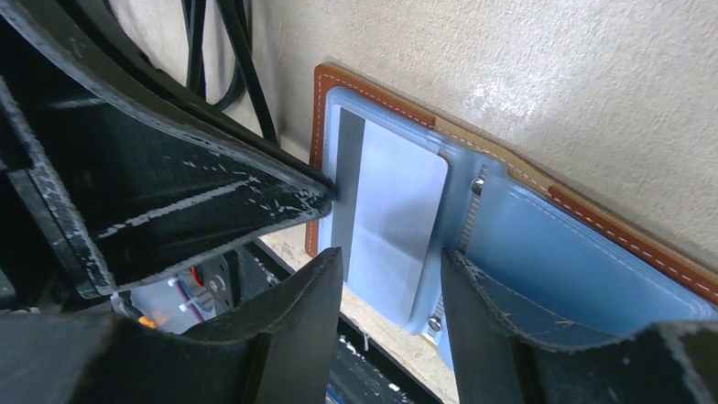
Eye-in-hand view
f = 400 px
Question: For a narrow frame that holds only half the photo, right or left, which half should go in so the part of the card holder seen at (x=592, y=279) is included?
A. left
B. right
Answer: B. right

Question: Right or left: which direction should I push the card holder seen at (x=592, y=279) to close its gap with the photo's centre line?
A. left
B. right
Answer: A. left

